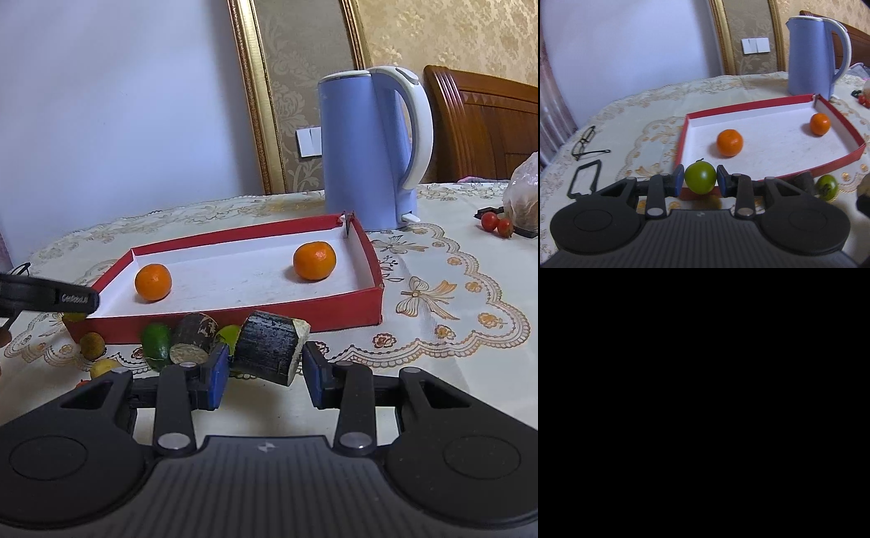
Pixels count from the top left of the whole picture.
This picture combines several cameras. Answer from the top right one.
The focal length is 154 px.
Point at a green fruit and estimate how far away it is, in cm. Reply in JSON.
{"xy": [700, 177], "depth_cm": 13.0}
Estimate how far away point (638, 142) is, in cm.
33.8
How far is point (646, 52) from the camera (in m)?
0.803
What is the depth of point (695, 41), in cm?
79.8
